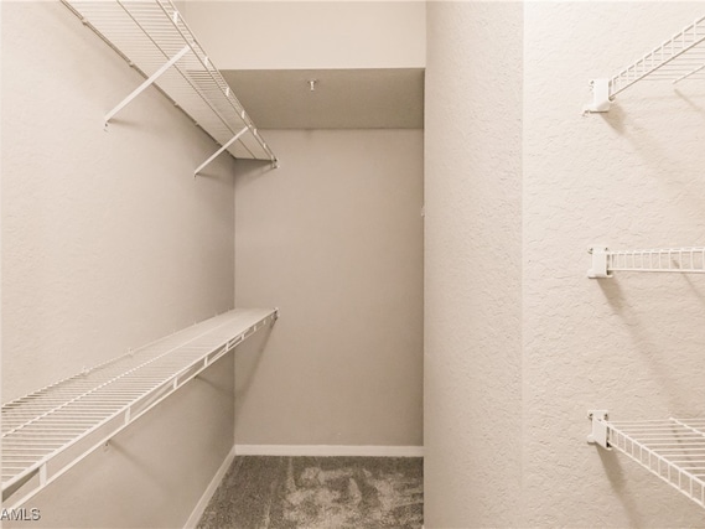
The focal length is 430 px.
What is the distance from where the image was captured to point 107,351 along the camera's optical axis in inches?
47.6

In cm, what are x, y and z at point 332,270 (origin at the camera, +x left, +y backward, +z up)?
(12, -265, -4)

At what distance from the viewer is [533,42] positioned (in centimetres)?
82

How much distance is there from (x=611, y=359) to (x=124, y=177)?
1365 mm

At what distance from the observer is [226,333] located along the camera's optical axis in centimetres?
168

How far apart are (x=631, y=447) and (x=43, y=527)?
122 cm

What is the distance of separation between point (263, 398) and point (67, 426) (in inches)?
77.4

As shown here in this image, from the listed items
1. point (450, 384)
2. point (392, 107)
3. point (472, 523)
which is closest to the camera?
point (472, 523)

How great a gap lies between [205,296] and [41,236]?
116 cm

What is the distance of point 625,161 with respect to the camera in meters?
0.81

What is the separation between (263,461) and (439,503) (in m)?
1.40

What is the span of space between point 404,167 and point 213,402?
1720 millimetres

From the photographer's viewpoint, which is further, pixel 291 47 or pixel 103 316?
pixel 291 47

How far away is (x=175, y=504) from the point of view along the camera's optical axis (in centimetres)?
172

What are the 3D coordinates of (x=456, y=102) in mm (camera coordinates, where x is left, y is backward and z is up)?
(-306, -1261, 478)

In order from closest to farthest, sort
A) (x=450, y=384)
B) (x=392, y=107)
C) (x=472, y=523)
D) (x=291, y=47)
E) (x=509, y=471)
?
(x=509, y=471) < (x=472, y=523) < (x=450, y=384) < (x=291, y=47) < (x=392, y=107)

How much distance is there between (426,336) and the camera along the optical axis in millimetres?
1743

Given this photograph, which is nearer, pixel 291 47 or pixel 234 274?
pixel 291 47

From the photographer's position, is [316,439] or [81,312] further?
[316,439]

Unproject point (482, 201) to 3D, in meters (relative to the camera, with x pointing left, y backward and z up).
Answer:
(-0.31, -1.03, 0.15)

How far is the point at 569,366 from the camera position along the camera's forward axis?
32.3 inches

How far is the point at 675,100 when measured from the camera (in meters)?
0.81

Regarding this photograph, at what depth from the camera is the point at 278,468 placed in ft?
8.08
